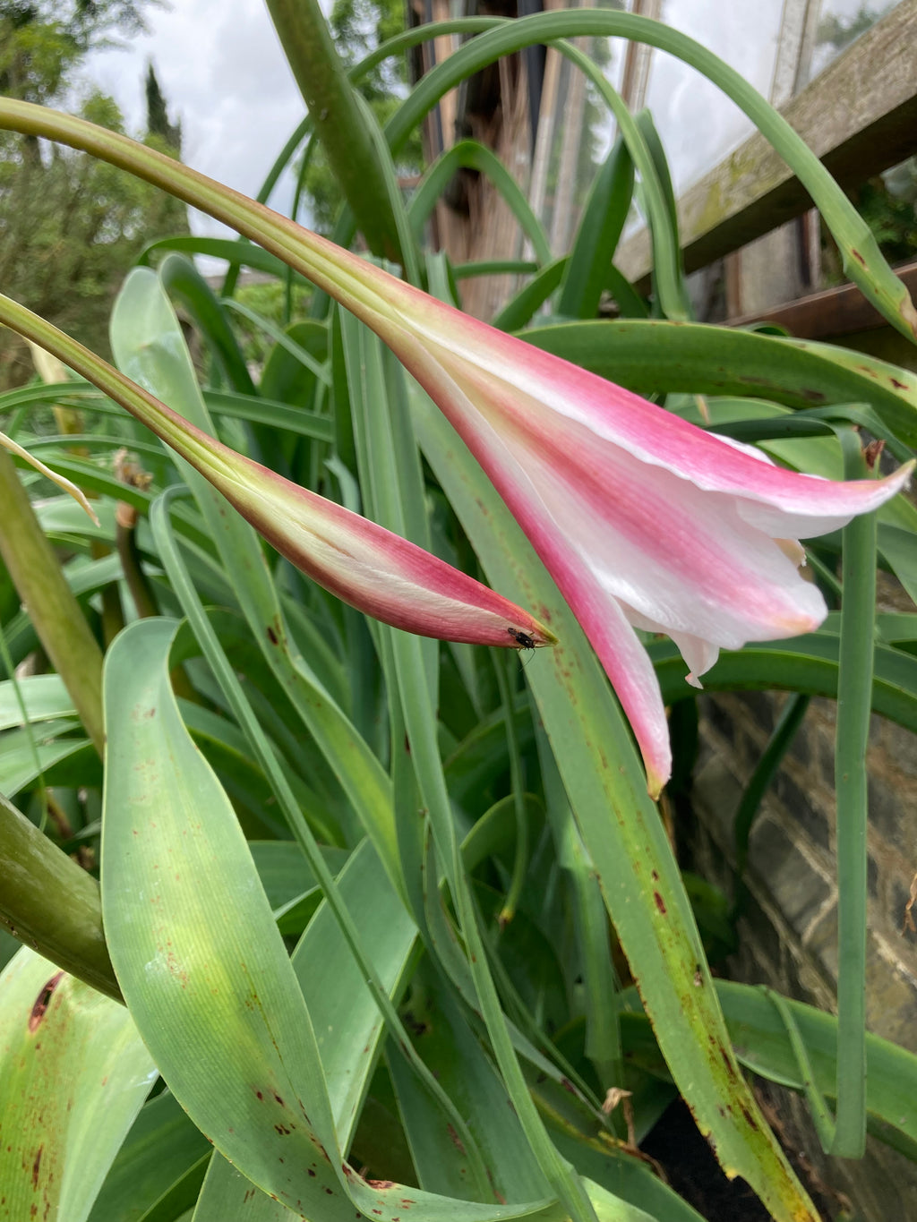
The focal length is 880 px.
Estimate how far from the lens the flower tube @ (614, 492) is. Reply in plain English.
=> By my estimate, the flower tube @ (614, 492) is 0.163 metres from the camera.
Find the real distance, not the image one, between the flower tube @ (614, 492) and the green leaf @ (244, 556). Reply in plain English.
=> The distance separating the flower tube @ (614, 492) and the green leaf @ (244, 556) is roughly 0.166 metres.
